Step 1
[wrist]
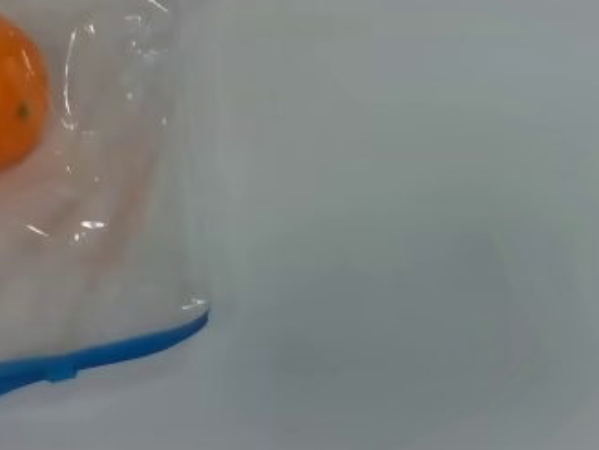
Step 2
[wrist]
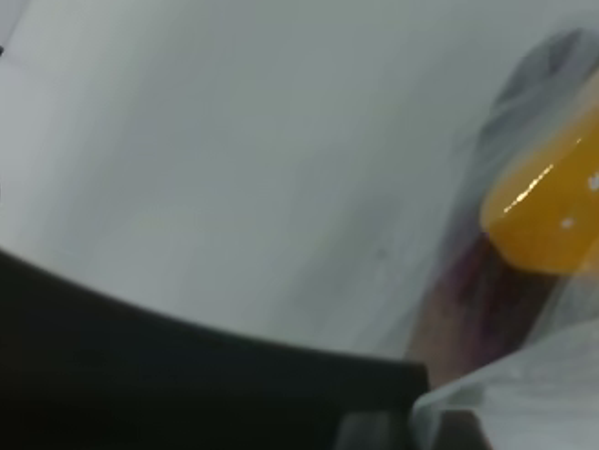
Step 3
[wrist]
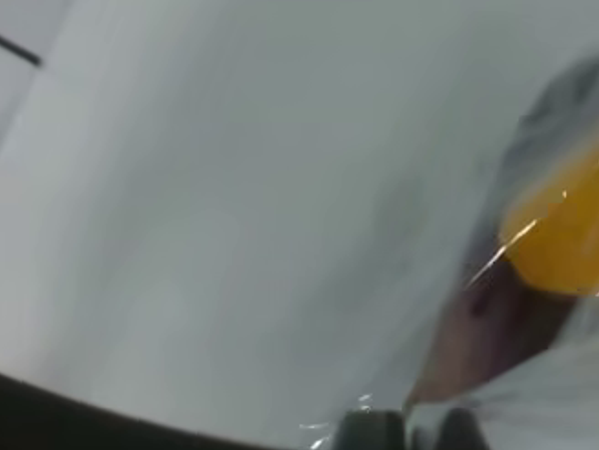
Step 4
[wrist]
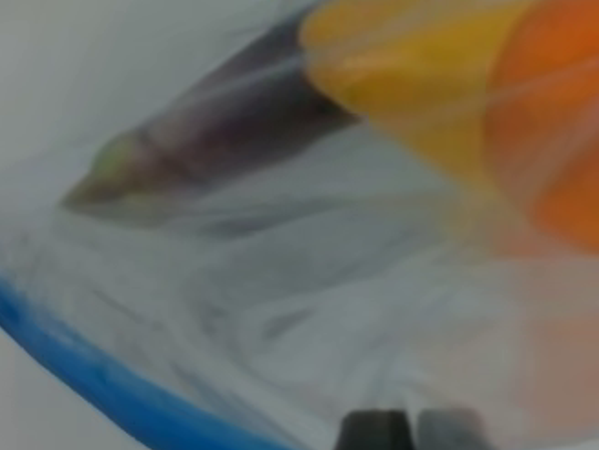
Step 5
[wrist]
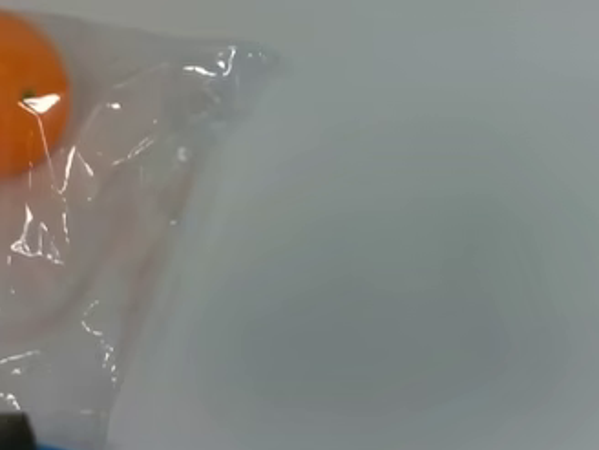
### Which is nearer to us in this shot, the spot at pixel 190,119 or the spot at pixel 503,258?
the spot at pixel 503,258

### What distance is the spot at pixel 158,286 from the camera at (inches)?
around 17.8 in

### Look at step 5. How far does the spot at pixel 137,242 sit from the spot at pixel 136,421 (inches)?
around 3.4 in

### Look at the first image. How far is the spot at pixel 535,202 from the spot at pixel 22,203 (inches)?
around 8.7 in

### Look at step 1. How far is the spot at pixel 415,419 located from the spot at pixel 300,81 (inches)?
around 7.5 in

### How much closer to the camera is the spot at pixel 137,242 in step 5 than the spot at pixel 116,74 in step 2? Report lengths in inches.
6.2 in

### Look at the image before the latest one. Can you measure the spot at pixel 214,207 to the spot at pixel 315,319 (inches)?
around 3.1 in

